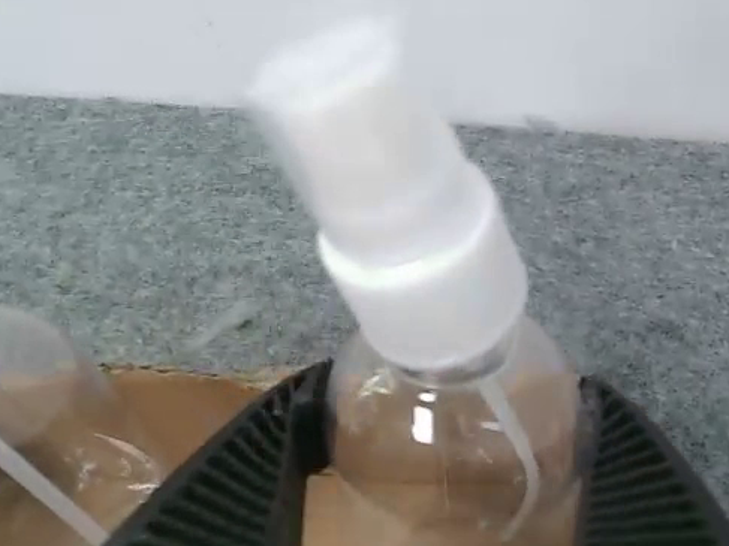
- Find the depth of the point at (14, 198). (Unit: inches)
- 13.8 in
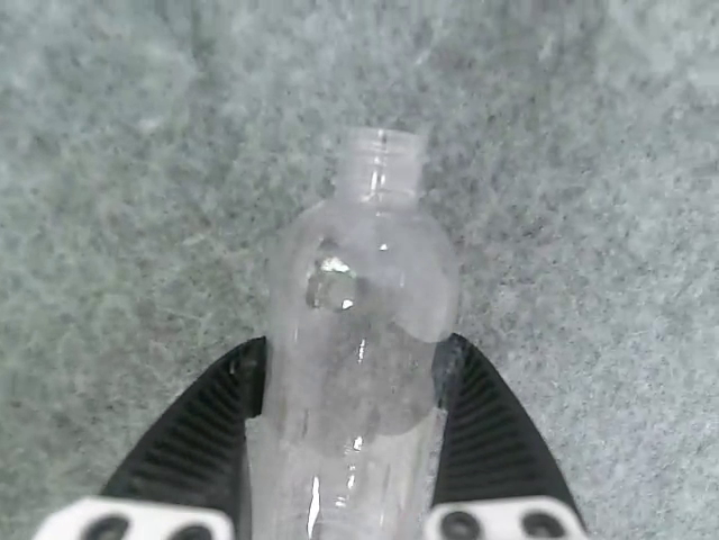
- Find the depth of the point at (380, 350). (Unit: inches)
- 5.0 in
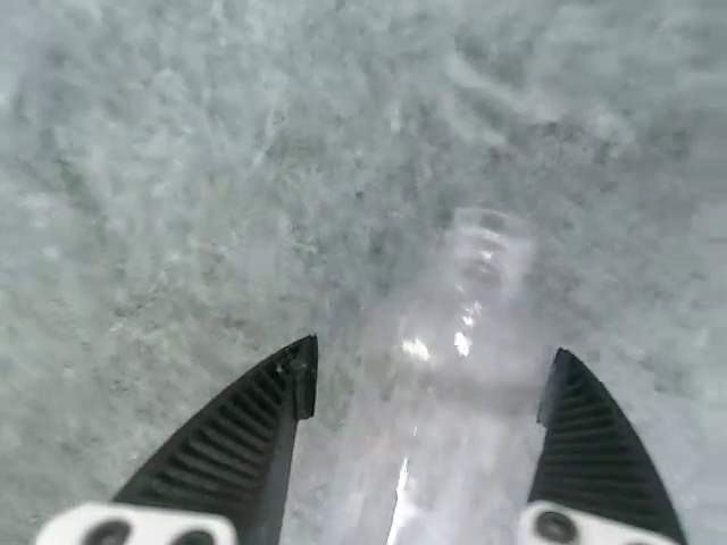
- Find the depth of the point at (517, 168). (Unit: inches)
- 5.2 in
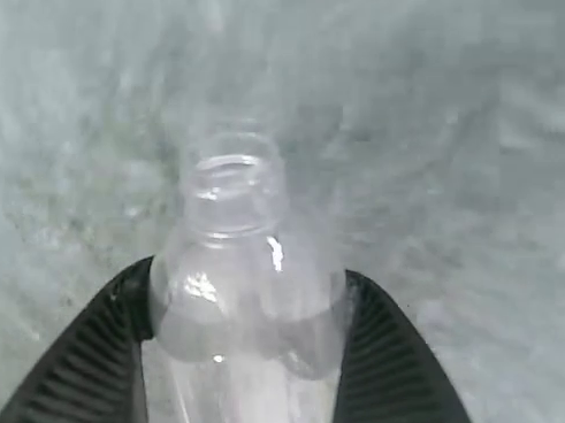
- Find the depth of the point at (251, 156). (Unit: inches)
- 5.6 in
